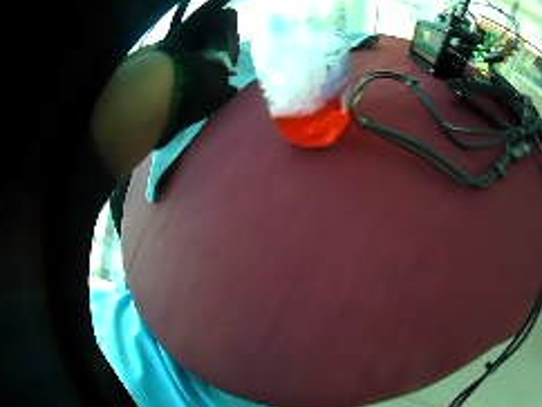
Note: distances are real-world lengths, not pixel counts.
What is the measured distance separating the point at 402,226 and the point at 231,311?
5.46 inches

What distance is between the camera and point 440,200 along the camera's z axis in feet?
0.31

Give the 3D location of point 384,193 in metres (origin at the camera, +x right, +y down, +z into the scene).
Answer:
(0.079, -0.009, 0.114)

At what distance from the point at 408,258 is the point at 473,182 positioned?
0.301 feet

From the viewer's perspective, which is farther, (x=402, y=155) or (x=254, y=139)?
(x=254, y=139)

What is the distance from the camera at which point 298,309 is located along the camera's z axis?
104 millimetres

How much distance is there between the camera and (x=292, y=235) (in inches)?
5.01

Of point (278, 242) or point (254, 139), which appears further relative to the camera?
point (254, 139)

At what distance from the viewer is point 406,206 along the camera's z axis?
10.3 cm

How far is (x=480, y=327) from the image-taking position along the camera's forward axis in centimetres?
4.0

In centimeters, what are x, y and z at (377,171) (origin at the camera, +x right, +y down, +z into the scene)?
(7.9, -2.8, 12.4)

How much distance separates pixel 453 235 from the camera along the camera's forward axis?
3.08 inches

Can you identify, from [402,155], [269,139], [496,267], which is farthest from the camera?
[269,139]

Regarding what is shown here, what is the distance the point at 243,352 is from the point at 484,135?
0.32m

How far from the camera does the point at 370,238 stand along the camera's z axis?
10.4 centimetres

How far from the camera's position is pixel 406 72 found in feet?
0.61

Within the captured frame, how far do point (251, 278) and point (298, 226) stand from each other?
0.05m

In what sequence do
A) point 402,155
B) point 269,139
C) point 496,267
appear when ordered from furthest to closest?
point 269,139
point 402,155
point 496,267

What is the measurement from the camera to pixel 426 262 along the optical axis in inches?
3.18

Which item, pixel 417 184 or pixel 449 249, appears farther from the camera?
pixel 417 184

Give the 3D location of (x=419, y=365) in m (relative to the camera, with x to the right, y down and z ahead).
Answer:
(0.077, 0.101, 0.053)

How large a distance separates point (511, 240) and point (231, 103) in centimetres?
38.9

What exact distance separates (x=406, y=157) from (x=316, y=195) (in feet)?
0.27
